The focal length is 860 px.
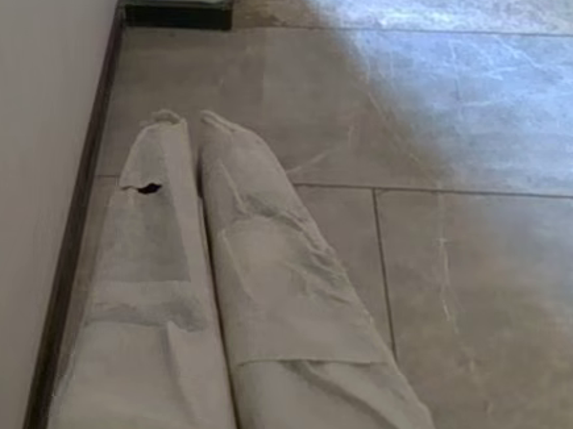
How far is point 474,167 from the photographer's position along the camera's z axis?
1200 mm

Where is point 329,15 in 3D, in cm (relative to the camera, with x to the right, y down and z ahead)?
(6.4, -32.8, 144.6)

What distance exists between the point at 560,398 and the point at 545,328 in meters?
0.089

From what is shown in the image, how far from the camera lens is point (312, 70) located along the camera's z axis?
132.5 centimetres

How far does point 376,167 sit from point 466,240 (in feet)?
0.516

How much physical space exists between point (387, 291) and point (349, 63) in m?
0.450

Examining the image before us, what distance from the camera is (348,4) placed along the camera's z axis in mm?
1470

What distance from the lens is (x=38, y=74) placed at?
79.3 cm

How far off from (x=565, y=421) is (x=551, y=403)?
22mm

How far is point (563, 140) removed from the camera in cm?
125.5

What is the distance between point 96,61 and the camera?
1144 mm

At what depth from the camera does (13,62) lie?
27.40 inches

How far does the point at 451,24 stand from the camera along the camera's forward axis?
144.8cm

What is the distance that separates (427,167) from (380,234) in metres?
0.148

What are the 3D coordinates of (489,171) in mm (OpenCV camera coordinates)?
(254, -57, 1193)

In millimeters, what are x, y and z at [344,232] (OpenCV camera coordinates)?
(64, 22, 1093)

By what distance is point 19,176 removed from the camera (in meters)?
0.740

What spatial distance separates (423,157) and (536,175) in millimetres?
142
